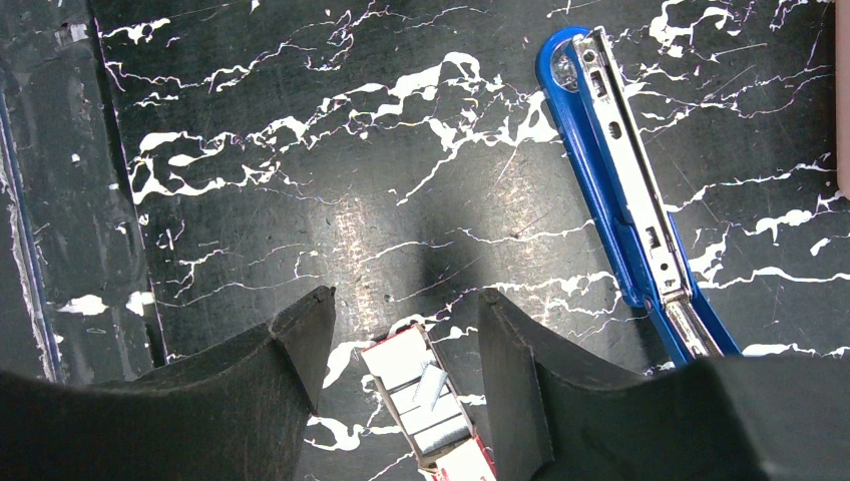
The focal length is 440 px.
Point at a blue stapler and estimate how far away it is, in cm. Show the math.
Position in the image: (576, 65)
Opposite edges: (592, 216), (657, 188)
Span in pixels = √((657 − 592)² + (216 − 188)²) = 71 px
Real span ≈ 3.5 cm
Distance = focal length × real span / span in pixels = 440 × 3.5 / 71 = 21.7 cm
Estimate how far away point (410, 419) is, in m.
0.245
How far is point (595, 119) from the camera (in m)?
0.210
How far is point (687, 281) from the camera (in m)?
0.210
